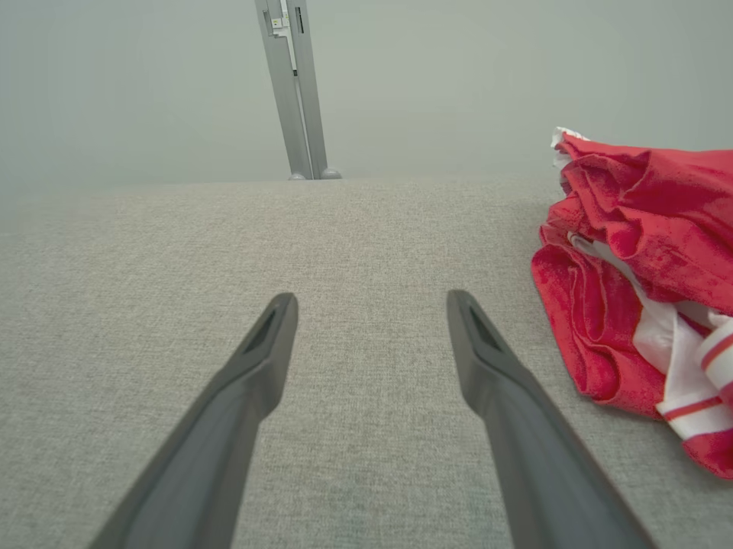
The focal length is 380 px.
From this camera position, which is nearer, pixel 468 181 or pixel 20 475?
pixel 20 475

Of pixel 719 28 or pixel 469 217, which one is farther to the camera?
pixel 719 28

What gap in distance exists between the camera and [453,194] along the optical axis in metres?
0.348

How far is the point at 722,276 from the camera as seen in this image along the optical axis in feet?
0.514

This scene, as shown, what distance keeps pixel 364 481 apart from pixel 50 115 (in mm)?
887

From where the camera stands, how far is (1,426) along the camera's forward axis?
18.0cm

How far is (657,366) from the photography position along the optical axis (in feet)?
0.578

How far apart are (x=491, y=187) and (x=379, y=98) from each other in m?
0.367

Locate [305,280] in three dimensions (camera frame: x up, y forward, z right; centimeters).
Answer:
(-0.4, 24.9, -4.0)

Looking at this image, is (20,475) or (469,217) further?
(469,217)

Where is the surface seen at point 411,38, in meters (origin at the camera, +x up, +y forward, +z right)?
(0.366, 0.577, 0.071)

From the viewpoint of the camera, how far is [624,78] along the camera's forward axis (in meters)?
0.579

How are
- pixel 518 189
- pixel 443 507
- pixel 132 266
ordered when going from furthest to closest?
pixel 518 189
pixel 132 266
pixel 443 507

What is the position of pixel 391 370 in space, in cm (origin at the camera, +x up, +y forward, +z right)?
(-4.9, 19.2, 1.3)

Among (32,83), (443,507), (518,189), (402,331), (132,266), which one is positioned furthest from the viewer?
(32,83)

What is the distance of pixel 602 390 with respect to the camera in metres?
0.168

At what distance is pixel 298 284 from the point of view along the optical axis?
24.7cm

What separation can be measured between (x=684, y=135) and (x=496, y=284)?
631 millimetres

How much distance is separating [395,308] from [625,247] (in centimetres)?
11.7

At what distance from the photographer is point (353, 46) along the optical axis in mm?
590

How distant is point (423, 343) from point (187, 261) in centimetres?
18.4

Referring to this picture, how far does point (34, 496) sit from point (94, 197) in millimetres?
346

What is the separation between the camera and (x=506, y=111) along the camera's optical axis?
62.8 centimetres
